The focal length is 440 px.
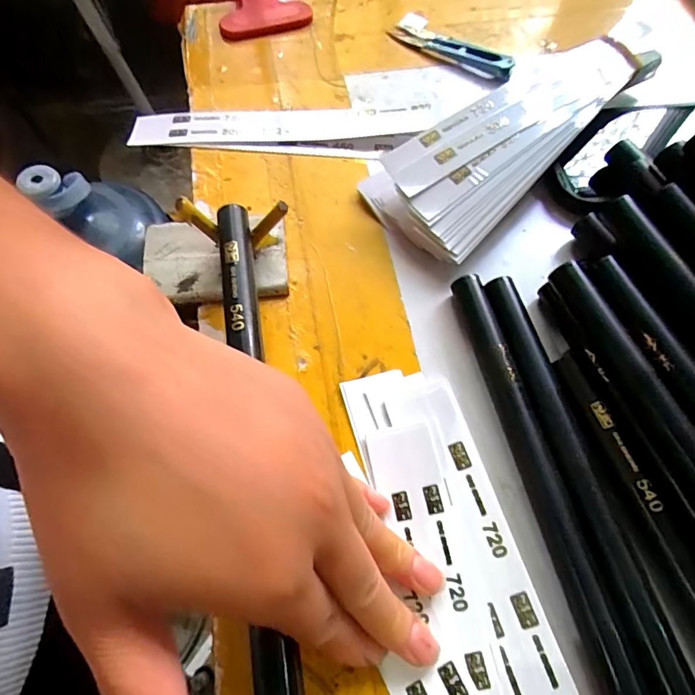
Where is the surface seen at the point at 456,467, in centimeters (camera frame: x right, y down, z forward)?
(5.0, 5.6, 20.5)

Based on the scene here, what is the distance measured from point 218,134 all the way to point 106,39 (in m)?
0.982

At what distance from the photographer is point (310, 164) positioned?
0.960 feet

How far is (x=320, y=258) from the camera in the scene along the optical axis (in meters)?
0.262

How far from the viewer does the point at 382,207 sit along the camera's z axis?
27.1cm

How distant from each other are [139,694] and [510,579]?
0.142 metres

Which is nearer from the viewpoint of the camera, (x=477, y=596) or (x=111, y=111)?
(x=477, y=596)

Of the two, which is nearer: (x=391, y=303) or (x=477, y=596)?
(x=477, y=596)

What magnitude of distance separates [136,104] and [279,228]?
114.3cm

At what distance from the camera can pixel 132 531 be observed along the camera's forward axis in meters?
0.109

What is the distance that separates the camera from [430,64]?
336 mm

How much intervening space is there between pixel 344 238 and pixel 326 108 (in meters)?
0.111

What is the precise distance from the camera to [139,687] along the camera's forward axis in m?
0.111

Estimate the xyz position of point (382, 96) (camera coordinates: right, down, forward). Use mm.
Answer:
(26, -182, 321)

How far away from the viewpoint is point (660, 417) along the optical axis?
0.638ft

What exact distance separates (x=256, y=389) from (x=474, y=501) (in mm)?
119

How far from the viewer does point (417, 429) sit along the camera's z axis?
0.213m

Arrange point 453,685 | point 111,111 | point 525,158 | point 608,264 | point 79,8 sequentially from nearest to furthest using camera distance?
point 453,685 < point 608,264 < point 525,158 < point 79,8 < point 111,111

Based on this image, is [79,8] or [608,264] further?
[79,8]

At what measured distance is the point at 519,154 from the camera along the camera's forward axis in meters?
0.258

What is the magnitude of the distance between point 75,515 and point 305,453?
0.199ft

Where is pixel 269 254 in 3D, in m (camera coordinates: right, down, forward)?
(-0.045, -0.054, 0.255)

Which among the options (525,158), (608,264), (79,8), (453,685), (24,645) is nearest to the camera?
(453,685)
